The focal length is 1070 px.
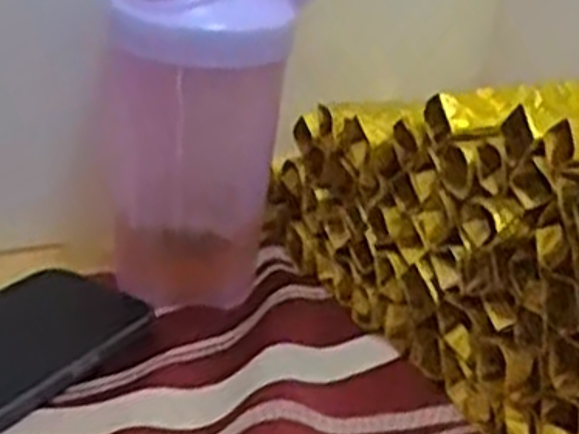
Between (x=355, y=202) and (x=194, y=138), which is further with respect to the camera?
(x=355, y=202)

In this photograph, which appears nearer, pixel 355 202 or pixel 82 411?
pixel 82 411

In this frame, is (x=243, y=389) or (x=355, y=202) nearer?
(x=243, y=389)

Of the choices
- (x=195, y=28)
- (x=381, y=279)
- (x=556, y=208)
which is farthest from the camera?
(x=381, y=279)

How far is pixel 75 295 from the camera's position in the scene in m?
0.535

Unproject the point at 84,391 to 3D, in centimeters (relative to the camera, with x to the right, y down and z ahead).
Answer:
(-8.8, 7.5, 45.7)

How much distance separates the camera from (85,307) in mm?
538

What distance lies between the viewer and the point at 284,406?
442mm

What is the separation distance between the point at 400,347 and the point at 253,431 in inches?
4.71

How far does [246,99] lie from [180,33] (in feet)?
0.166

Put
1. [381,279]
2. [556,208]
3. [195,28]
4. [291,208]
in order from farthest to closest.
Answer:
[291,208] > [381,279] > [195,28] > [556,208]

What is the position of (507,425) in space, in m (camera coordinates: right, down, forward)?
(0.091, 0.088, 0.453)

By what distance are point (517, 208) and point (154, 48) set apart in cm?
17.2

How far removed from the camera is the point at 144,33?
0.476m

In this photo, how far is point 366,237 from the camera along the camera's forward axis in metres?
0.532

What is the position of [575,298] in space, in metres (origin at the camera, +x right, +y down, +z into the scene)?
(0.108, 0.031, 0.411)

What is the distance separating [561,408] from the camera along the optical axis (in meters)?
0.423

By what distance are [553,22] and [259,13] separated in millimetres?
269

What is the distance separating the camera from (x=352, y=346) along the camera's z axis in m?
0.513

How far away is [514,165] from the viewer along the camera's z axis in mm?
441

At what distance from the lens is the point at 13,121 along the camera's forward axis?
0.537m

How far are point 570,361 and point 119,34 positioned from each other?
245mm

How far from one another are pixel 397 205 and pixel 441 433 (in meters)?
0.115
